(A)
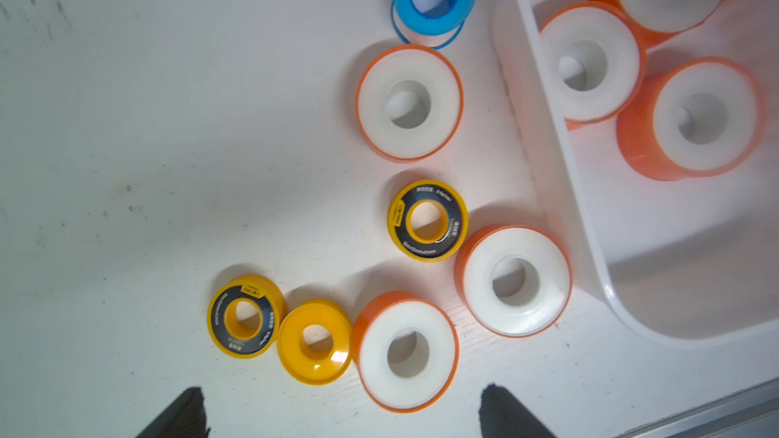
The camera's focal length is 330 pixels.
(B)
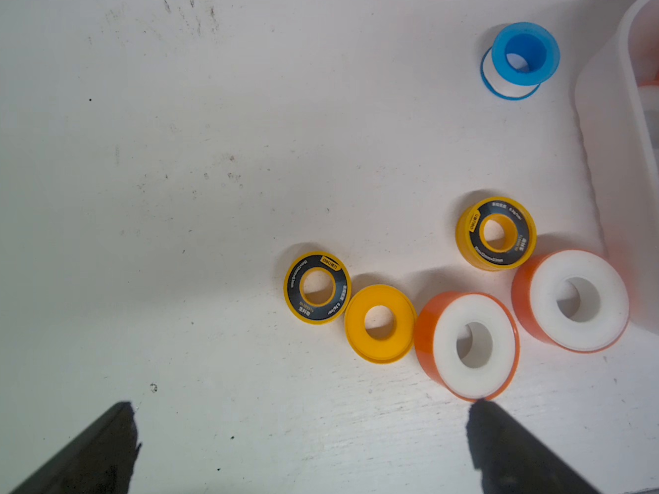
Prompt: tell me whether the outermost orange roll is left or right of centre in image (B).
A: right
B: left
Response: A

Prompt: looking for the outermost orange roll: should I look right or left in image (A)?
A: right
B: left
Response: A

